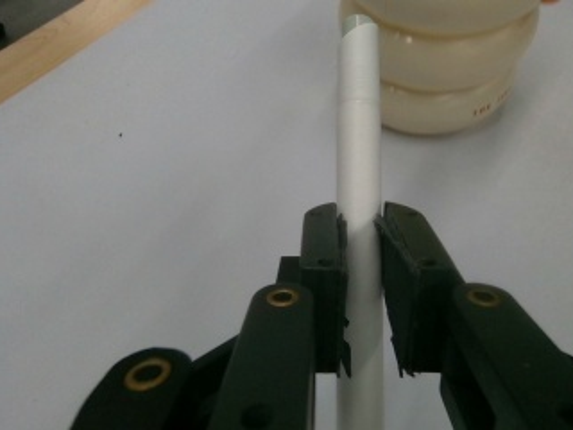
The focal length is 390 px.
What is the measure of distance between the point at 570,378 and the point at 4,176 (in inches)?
11.52

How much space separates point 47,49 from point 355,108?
0.353m

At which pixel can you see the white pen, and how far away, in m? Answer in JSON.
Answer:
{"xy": [357, 171], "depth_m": 0.096}

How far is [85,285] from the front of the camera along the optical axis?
0.204m

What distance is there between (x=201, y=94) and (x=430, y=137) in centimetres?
15.3

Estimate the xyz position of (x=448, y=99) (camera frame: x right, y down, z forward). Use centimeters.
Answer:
(8.3, -5.9, 19.2)

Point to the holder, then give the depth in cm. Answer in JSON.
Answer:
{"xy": [450, 67], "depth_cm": 17.4}

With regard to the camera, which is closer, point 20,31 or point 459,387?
point 459,387

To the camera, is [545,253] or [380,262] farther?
[545,253]

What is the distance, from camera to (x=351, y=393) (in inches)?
3.51

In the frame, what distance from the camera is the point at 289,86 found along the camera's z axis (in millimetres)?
261

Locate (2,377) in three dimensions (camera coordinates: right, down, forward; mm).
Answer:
(-127, 73, 187)

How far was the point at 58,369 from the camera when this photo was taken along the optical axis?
0.605 ft

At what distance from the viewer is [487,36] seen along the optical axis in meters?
0.165

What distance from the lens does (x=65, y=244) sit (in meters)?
0.219

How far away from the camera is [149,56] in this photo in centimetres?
29.4

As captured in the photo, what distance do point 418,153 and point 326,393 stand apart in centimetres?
13.9

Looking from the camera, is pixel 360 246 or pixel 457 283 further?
pixel 360 246

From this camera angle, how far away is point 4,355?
192 mm
